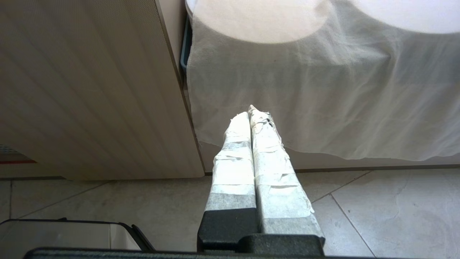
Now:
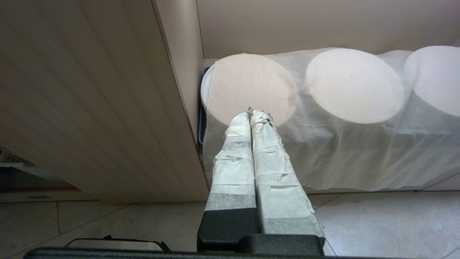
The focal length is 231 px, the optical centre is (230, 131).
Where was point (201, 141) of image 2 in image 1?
[184, 65]
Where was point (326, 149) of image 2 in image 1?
[373, 82]
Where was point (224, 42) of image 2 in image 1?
out of view
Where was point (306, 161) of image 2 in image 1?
[340, 105]
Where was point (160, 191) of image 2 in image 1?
[137, 162]
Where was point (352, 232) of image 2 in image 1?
[386, 218]
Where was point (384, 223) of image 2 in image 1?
[427, 206]
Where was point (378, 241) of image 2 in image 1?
[421, 228]
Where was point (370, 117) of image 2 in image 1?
[447, 25]
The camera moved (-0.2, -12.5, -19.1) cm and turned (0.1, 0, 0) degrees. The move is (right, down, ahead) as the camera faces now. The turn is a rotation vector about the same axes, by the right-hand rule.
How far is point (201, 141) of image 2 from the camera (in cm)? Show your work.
Same point in image 1: (184, 65)
Lens distortion: small
With the camera's turn undone = (184, 65) rotated by (-0.1, 0, 0) degrees = (184, 65)
Shift in y = 65 - 141 = -76 px
Pixels from centre = 65 - 131 = -66 px
Depth = (focal length · move down - pixels from centre · move ahead) / shift = (231 · (-12.5) - (-66) · (-19.1)) / (-76) = (-2887.5 - 1260.6) / (-76) = -4148.1 / (-76) = 54.6 cm
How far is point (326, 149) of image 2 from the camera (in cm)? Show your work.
Same point in image 1: (373, 82)
Lens distortion: small
With the camera's turn undone = (373, 82) rotated by (-0.1, 0, 0) degrees = (373, 82)
Shift in y = 82 - 149 = -67 px
Pixels from centre = 82 - 131 = -49 px
Depth = (focal length · move down - pixels from centre · move ahead) / shift = (231 · (-12.5) - (-49) · (-19.1)) / (-67) = (-2887.5 - 935.9) / (-67) = -3823.4 / (-67) = 57.1 cm
